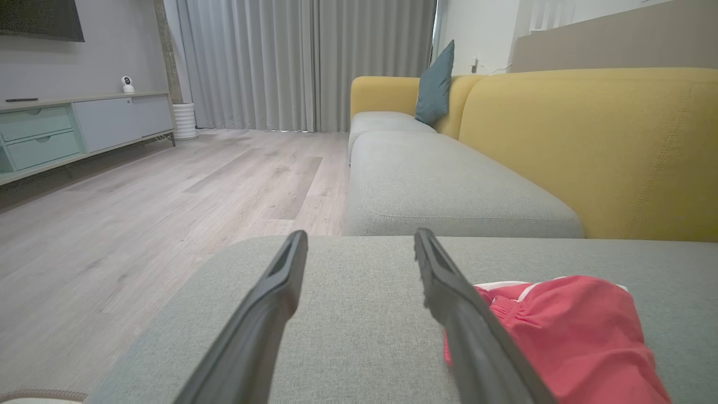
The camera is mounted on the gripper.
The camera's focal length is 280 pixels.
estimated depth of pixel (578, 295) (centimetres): 22
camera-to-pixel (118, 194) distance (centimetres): 151
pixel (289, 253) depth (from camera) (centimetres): 9
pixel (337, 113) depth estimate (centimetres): 358
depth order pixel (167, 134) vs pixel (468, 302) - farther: pixel (167, 134)
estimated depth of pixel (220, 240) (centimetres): 112
